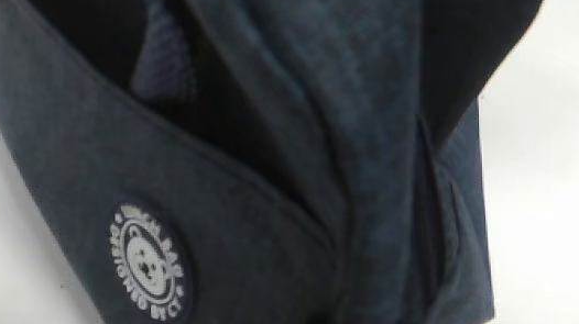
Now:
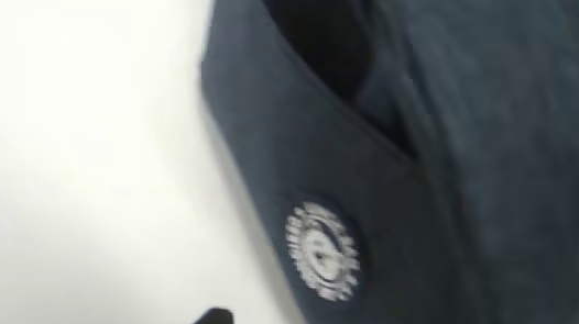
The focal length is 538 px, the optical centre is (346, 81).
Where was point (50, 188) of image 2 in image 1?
out of view
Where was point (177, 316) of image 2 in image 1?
out of view
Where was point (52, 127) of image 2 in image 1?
out of view
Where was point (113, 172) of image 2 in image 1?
out of view
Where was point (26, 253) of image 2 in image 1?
out of view
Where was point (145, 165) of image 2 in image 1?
out of view
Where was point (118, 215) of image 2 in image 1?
out of view
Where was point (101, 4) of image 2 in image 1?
out of view
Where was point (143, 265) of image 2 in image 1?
out of view
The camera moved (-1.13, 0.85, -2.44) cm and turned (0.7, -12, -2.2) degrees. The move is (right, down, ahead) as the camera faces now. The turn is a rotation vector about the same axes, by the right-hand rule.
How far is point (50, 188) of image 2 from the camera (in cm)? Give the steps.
Same point in image 1: out of view, so can't triangulate
Depth ≈ 23.3 cm
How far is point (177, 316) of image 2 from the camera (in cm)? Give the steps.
Same point in image 1: out of view, so can't triangulate
Depth ≈ 21.0 cm
